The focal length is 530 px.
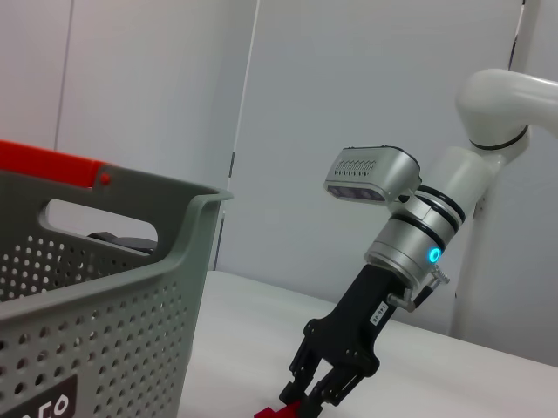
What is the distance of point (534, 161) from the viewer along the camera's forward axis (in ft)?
2.52

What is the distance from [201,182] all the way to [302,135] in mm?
182

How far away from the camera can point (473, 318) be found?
0.81 metres

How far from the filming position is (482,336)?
0.81 m

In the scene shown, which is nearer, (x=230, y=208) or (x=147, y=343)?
(x=147, y=343)

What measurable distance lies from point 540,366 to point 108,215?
1.987 feet

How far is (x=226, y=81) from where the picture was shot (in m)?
0.83

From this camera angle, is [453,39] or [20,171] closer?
[20,171]

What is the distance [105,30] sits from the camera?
56.8 centimetres

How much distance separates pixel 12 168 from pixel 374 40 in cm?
57.7

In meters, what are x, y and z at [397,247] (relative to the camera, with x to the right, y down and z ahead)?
(0.103, 0.029, 0.441)

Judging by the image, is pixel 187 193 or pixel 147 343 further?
pixel 187 193

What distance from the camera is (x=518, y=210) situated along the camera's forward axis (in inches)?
30.69

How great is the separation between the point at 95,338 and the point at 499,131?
37.6 cm

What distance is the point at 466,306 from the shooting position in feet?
2.66

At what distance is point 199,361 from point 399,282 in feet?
0.77

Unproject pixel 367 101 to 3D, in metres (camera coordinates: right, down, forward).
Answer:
(0.147, -0.174, 0.830)

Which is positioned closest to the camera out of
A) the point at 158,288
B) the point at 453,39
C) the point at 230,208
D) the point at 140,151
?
the point at 158,288

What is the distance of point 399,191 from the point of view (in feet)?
1.47

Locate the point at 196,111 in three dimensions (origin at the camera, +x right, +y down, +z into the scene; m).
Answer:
(-0.111, -0.147, 0.769)

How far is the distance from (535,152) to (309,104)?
0.34 metres

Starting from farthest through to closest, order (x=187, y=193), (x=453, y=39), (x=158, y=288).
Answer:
(x=453, y=39) → (x=187, y=193) → (x=158, y=288)

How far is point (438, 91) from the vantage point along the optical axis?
79.9cm
